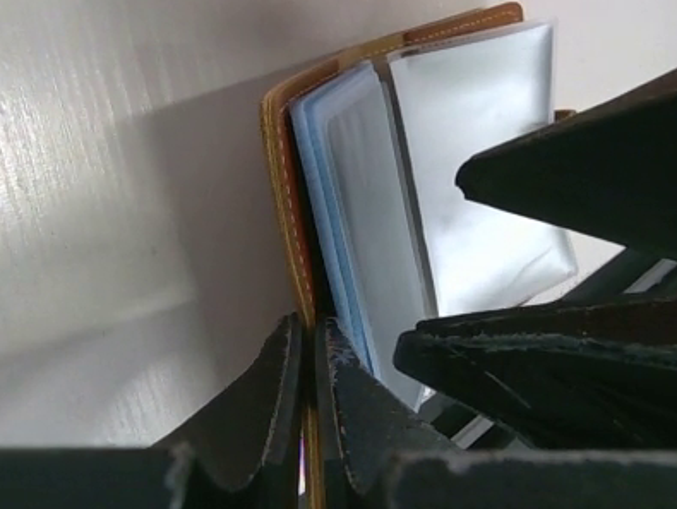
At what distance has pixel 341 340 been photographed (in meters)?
0.127

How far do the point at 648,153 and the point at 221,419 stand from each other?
11.9 cm

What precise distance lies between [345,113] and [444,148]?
0.170 ft

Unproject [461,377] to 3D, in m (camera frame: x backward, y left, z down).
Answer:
(-0.137, -0.024, 0.024)

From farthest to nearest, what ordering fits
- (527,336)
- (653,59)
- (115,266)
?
(653,59), (115,266), (527,336)

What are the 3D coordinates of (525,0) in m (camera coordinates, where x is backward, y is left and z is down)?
(-0.260, -0.071, -0.098)

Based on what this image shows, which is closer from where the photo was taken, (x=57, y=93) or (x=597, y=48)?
(x=57, y=93)

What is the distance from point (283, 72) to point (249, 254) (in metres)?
0.050

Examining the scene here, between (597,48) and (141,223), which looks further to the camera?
(597,48)

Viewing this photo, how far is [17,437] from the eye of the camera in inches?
5.54

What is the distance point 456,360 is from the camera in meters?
0.135

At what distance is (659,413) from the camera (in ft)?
0.379

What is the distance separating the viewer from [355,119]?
0.539ft

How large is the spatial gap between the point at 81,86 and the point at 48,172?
0.020 m

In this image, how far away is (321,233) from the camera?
149 mm

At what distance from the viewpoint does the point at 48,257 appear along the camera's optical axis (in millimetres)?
142

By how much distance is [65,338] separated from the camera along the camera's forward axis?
0.480ft

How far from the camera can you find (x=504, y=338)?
0.128m

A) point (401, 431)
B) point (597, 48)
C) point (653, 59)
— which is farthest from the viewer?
point (653, 59)

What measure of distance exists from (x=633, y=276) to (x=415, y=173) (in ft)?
0.688

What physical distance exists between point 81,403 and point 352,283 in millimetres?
67

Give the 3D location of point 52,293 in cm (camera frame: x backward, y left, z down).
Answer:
(-14.3, 6.2, 0.8)
